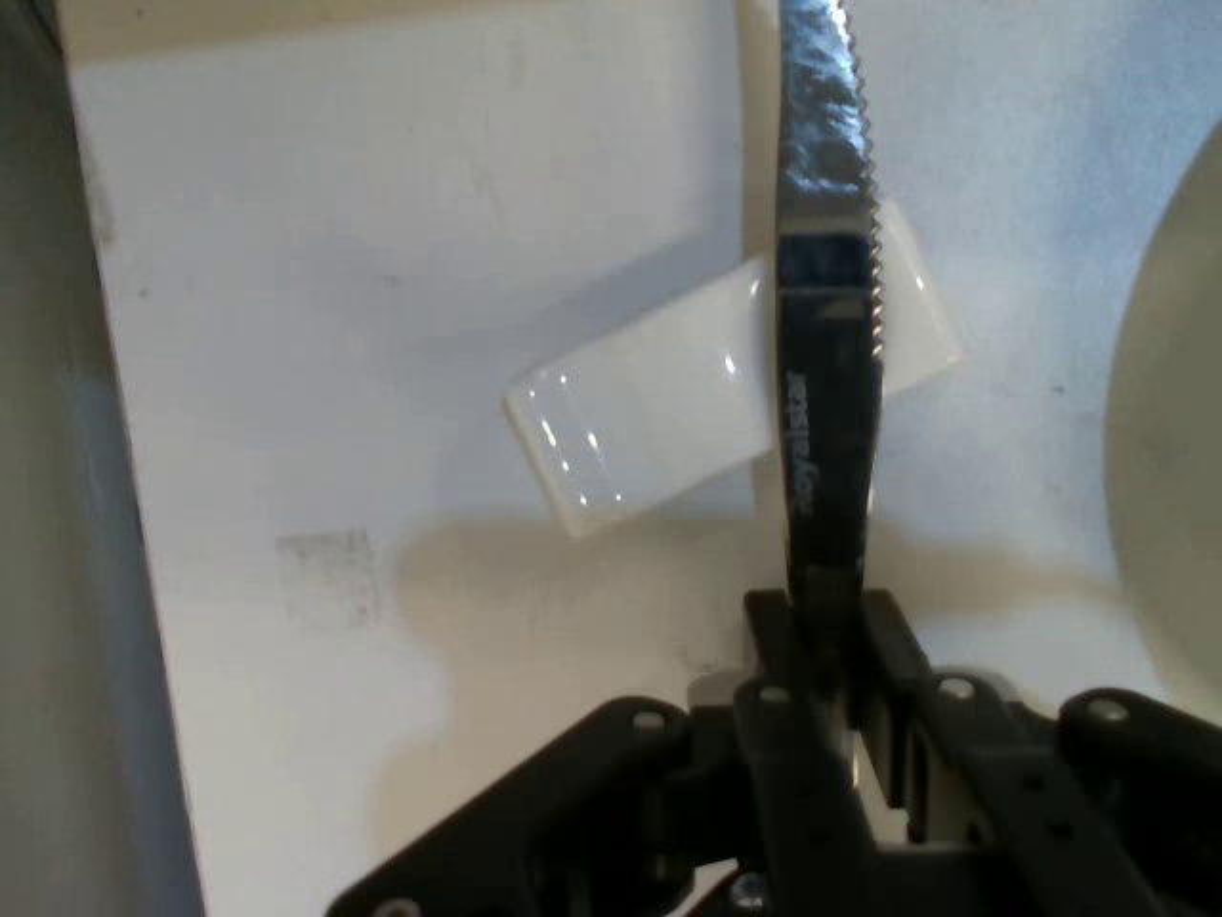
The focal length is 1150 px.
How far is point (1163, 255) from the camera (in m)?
0.196
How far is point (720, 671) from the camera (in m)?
0.214
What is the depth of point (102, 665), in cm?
52.5
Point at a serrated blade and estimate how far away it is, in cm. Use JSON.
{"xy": [829, 310], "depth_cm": 16.7}
